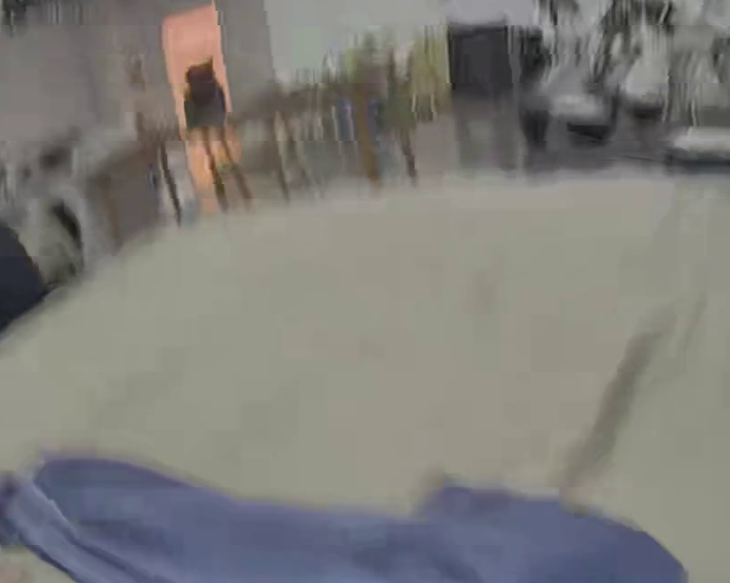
### what is distance between the surface at x=430, y=467 and the surface at x=161, y=541
Approx. 22.6 cm

### what is distance between the surface at x=226, y=17 and the surface at x=306, y=245
Approx. 732.8 cm

### what is distance between the surface at x=440, y=325 and the surface at x=719, y=303
Approx. 31.6 cm

